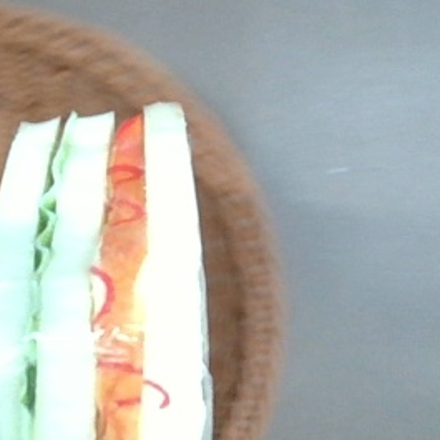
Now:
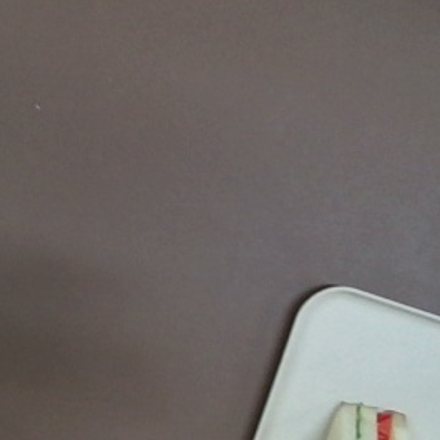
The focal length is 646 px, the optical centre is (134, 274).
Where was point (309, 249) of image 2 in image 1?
out of view
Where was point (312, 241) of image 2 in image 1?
out of view
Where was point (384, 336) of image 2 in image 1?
out of view
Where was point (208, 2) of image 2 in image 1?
out of view
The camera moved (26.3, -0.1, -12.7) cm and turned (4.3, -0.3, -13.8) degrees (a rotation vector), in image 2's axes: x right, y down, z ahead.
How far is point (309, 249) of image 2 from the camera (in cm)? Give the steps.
In image 1: out of view, so can't triangulate
Depth by eye ≈ 46.8 cm
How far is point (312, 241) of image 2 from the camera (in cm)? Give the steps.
In image 1: out of view, so can't triangulate
Depth by eye ≈ 46.8 cm
